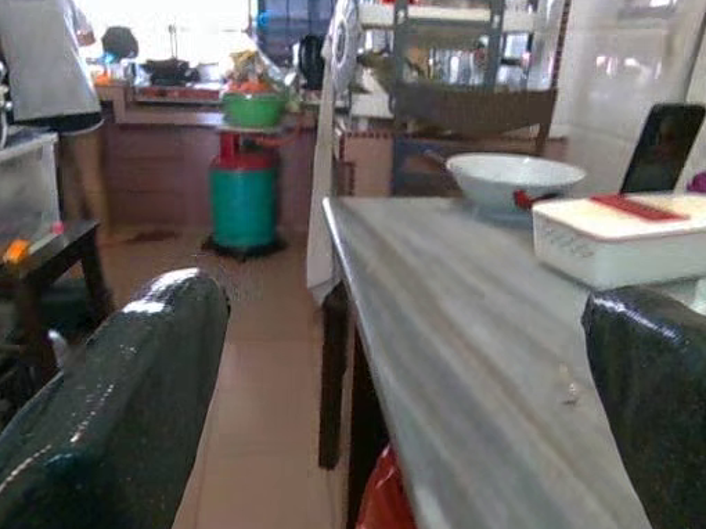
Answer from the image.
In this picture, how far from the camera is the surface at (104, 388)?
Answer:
Approximately 63 millimetres
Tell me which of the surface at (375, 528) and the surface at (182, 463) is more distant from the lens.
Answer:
The surface at (375, 528)
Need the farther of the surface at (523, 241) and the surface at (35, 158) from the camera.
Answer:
The surface at (35, 158)
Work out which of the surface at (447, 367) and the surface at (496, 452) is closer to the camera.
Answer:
The surface at (496, 452)
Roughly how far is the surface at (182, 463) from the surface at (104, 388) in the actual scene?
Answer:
Approximately 23 millimetres
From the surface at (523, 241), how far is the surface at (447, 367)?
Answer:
Approximately 260 millimetres
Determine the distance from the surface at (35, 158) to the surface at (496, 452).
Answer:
Approximately 1444 millimetres
